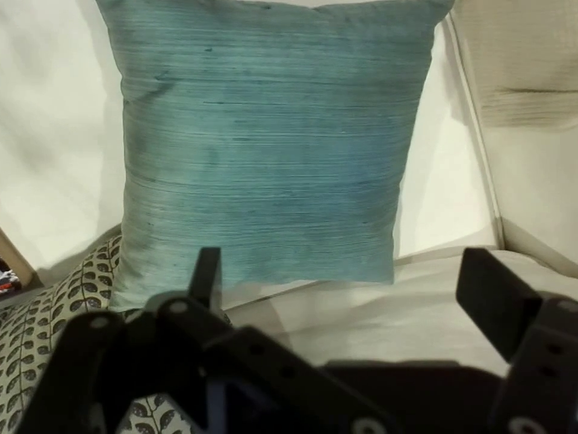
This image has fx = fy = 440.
Looking at this photo, what's the depth of the spot at (249, 237)? Answer in a sentence.
I'd estimate 49.1 cm.

Can you see whether the spot at (389, 22) or the spot at (522, 100) is farther from the camera? Answer in a sentence.
The farther one is the spot at (522, 100).

Along the viewing direction, how far away is the spot at (548, 58)? Tell me briefly.
Somewhere near 47.0 cm.

If I'm looking through this camera, how far away is the spot at (375, 129)? Tell me briefly.
About 47.4 cm.

Which is nearest the camera out of the spot at (543, 118) and the spot at (545, 222)? Tell me briefly.
Should be the spot at (543, 118).

